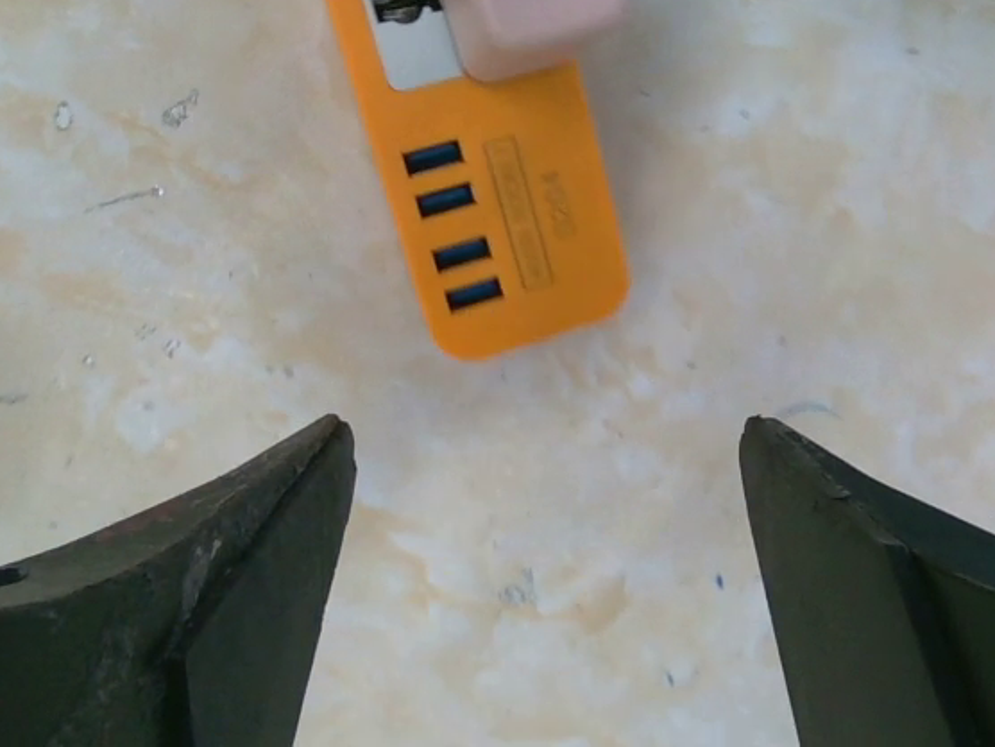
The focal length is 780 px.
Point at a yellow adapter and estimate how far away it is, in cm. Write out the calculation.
Pixel: (485, 147)
Opposite edges: (367, 130), (575, 65)
Size in pixels = sqrt((575 - 367)**2 + (130 - 65)**2) = 218 px
Real size ~ 4.7 cm
Depth = focal length * real size / size in pixels = 780 * 4.7 / 218 = 16.8 cm
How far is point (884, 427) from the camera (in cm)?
24.0
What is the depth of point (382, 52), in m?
0.161
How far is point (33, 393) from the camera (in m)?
0.185
